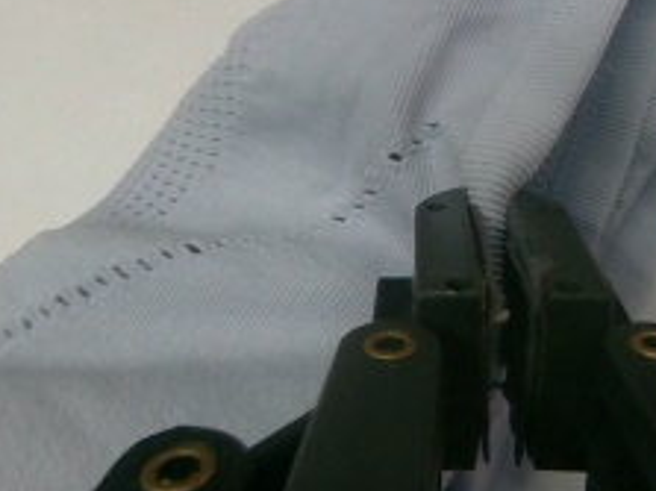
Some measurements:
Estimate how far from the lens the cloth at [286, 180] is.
154 millimeters
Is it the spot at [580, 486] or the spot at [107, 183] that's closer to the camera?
the spot at [580, 486]
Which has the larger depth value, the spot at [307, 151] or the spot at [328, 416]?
the spot at [307, 151]
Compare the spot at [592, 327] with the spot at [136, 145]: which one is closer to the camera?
the spot at [592, 327]
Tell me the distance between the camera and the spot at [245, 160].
160 millimeters
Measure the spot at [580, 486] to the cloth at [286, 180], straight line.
92 millimeters
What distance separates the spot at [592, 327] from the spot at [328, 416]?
33 millimeters
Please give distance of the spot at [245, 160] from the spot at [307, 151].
17 millimeters
